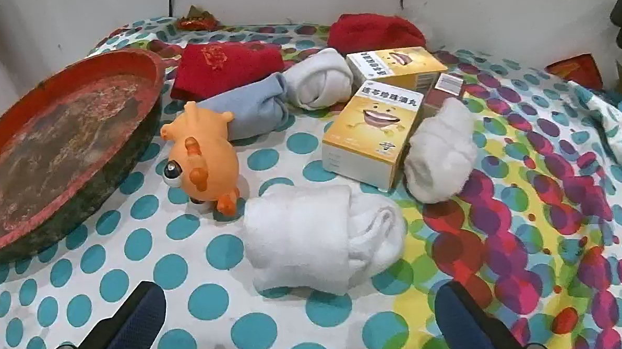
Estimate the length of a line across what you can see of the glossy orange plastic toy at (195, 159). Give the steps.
Actual size ≈ 4.4 cm
Endpoints: (167, 161), (237, 157)
Apparent size = sqrt((237 - 167)^2 + (161 - 157)^2) = 70 px
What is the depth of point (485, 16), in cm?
30.4
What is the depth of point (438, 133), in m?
0.187
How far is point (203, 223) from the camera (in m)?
0.206
